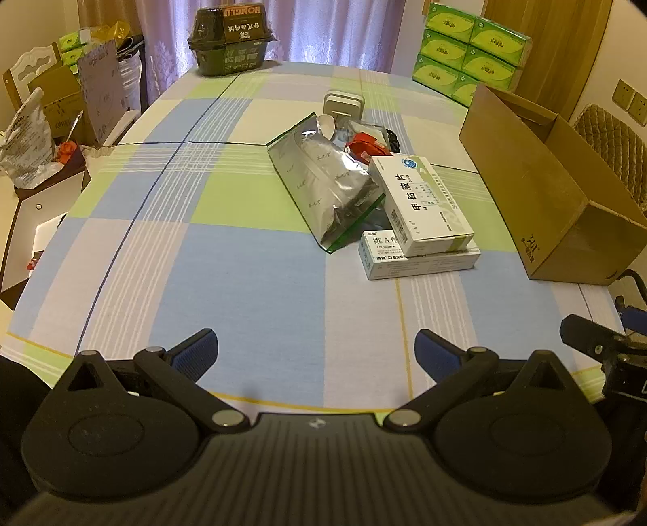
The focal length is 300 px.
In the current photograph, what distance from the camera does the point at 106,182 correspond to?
33.2 cm

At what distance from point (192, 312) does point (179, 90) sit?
52.6 cm

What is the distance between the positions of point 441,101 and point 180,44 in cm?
123.0

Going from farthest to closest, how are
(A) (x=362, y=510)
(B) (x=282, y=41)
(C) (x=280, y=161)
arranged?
1. (B) (x=282, y=41)
2. (C) (x=280, y=161)
3. (A) (x=362, y=510)

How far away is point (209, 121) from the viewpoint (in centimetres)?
44.3

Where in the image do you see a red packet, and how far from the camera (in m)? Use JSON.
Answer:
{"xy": [366, 145], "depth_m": 0.342}

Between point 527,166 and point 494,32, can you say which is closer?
point 527,166

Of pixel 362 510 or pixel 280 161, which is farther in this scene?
pixel 280 161

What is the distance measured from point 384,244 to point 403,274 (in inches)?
1.43

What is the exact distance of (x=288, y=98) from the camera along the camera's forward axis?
519 mm

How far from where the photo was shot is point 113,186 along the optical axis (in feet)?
1.079

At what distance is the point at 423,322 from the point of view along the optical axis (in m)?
0.266

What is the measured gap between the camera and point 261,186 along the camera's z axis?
35.5 centimetres

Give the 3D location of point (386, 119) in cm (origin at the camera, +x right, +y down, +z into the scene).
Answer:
(12.1, -26.2, 51.2)

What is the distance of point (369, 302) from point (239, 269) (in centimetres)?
12.6

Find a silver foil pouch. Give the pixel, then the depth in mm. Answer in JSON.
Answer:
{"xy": [324, 182], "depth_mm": 295}

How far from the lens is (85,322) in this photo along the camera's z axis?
0.715ft

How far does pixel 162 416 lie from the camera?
55mm

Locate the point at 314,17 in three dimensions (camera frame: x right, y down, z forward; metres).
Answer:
(-0.033, -1.213, 1.146)
